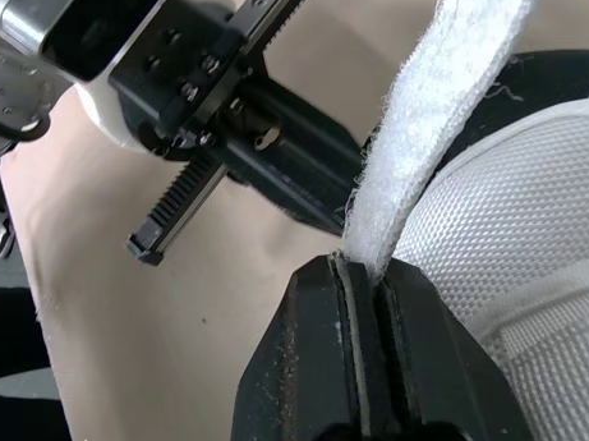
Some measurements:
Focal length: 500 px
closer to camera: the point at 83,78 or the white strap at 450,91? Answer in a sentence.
Between the point at 83,78 and the white strap at 450,91, the one closer to the camera is the white strap at 450,91.
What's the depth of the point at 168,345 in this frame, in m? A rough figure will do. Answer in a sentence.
The point at 168,345 has a depth from the camera of 0.22 metres.
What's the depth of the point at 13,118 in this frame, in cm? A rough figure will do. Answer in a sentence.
From the lens, the point at 13,118 is about 21 centimetres away.
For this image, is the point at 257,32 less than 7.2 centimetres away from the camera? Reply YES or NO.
NO
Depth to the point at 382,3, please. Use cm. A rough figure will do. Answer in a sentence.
From the lens, the point at 382,3 is about 21 centimetres away.
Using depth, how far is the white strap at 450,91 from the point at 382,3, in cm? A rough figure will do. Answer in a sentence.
Between the white strap at 450,91 and the point at 382,3, the distance is 15 centimetres.
